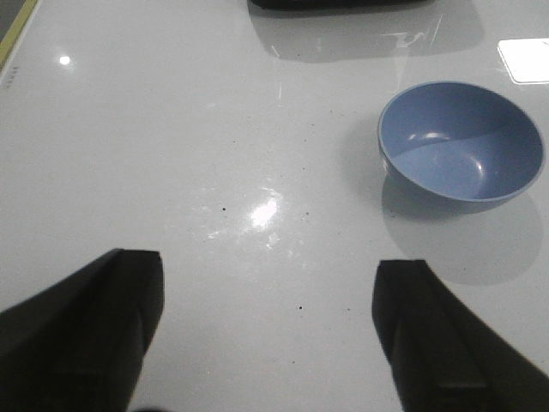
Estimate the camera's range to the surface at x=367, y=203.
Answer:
39.1cm.
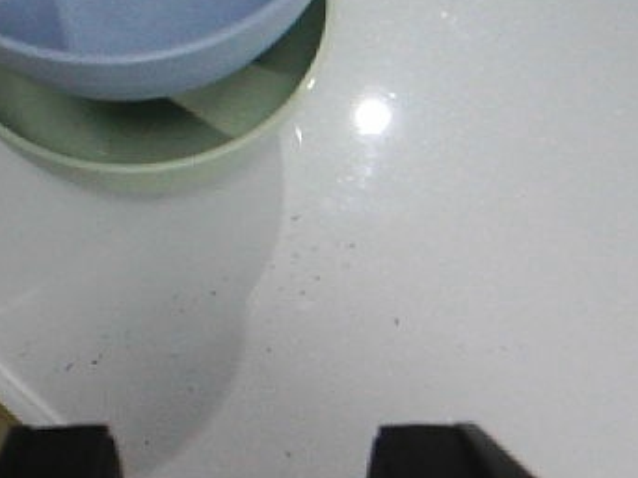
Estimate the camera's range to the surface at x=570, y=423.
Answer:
32.5cm.
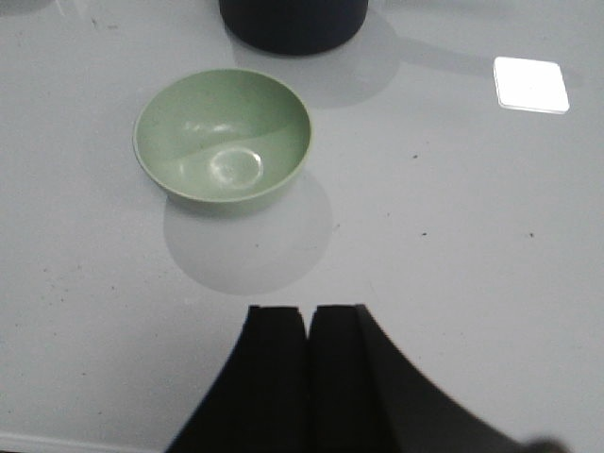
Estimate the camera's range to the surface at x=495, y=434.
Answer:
7.0cm.
